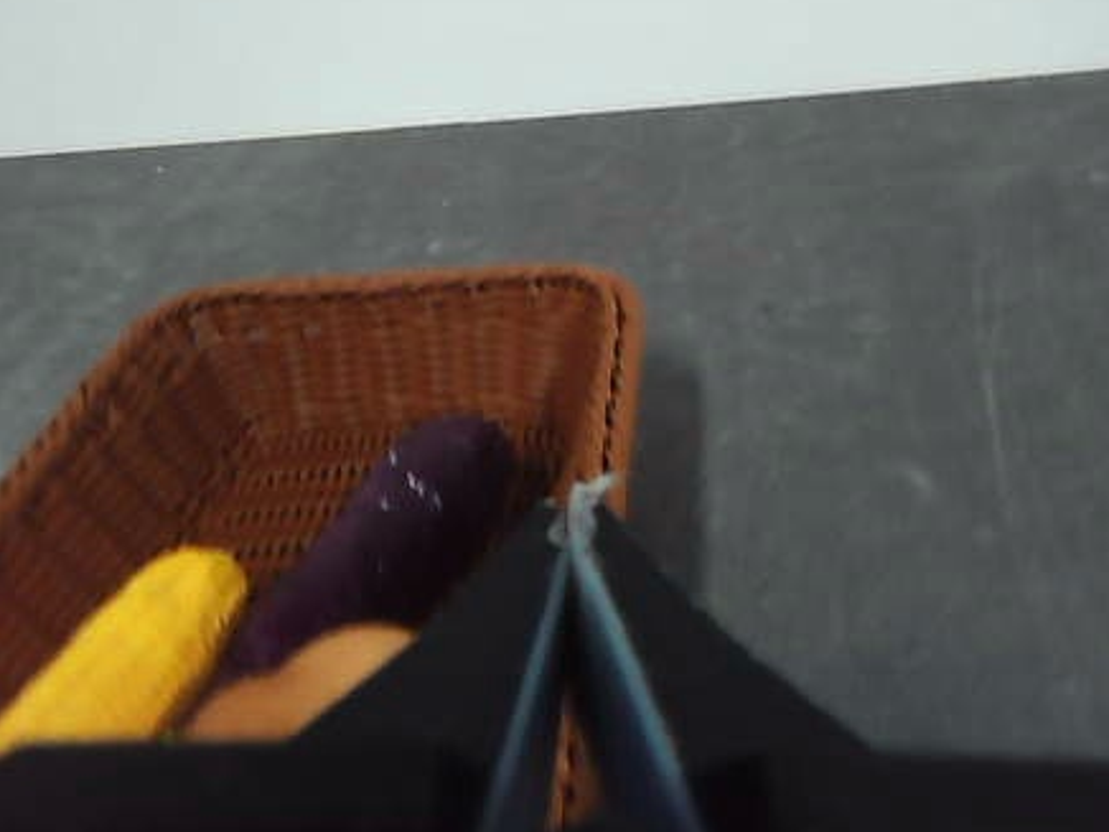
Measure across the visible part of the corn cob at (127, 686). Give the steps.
Physical span ≈ 3.5 cm
Endpoints: (75, 637), (167, 725)
Span in pixels = sqrt((167 - 75)^2 + (725 - 637)^2) = 127 px
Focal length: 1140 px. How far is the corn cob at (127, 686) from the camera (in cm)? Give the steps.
Distance from the camera = focal length * physical span / span in pixels = 1140 * 3.5 / 127 = 31.4 cm
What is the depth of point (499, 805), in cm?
8.1
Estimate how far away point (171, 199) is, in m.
0.706
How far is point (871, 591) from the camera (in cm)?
36.7
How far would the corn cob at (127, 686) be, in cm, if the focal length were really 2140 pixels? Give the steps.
Distance from the camera = focal length * physical span / span in pixels = 2140 * 3.5 / 127 = 59.0 cm
